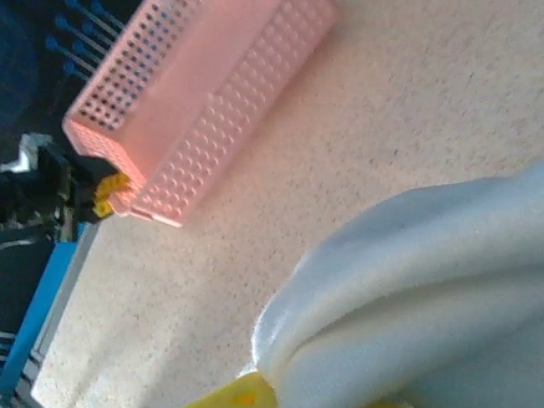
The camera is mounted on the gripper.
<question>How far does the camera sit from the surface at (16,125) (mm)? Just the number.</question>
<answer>735</answer>
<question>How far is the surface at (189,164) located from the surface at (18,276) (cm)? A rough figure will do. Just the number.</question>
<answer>41</answer>
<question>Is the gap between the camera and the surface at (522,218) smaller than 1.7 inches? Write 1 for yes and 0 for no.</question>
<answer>0</answer>
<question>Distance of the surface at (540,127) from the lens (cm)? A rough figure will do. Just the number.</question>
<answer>42</answer>
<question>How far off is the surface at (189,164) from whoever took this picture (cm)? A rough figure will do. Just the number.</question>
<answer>55</answer>
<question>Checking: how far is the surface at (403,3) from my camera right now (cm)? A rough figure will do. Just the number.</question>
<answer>55</answer>
